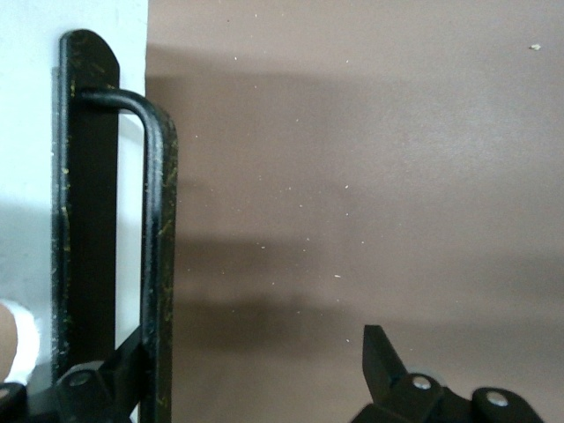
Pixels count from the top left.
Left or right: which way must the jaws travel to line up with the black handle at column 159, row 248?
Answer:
left
